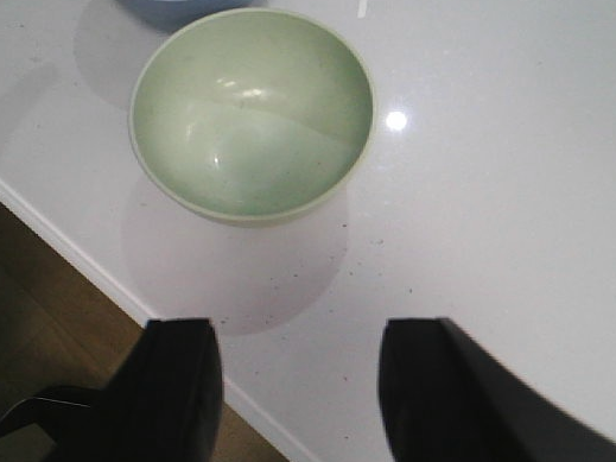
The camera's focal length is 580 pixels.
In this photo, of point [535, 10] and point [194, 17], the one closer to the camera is point [194, 17].
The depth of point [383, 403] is 4 in.
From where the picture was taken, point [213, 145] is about 14 in away.
